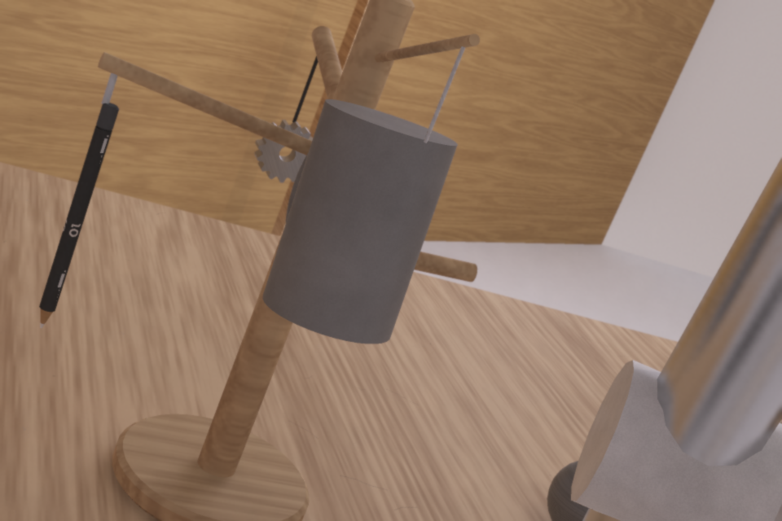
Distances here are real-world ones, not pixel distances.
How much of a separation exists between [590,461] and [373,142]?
0.19m

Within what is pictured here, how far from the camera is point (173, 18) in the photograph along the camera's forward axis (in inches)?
131.70

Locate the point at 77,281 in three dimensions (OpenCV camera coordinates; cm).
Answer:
(-23.5, 1.6, 87.8)

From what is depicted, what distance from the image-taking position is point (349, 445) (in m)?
0.80

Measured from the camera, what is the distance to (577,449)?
3.081ft

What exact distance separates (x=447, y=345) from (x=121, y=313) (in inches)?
12.46

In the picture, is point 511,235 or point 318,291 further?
point 511,235

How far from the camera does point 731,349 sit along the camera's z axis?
50.4 cm

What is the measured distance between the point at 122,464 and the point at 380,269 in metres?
0.21

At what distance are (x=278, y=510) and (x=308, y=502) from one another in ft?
0.10

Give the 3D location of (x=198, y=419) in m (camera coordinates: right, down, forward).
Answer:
(-0.119, 0.098, 0.722)

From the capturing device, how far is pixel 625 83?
536.1cm

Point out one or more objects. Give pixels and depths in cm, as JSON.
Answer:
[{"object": "mug", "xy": [357, 222], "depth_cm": 52.2}]

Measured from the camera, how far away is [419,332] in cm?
105.1

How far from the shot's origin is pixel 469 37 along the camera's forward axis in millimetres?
496

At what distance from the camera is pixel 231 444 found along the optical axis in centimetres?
66.3

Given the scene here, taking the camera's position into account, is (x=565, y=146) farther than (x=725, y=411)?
Yes

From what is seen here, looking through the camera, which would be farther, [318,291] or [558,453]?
[558,453]
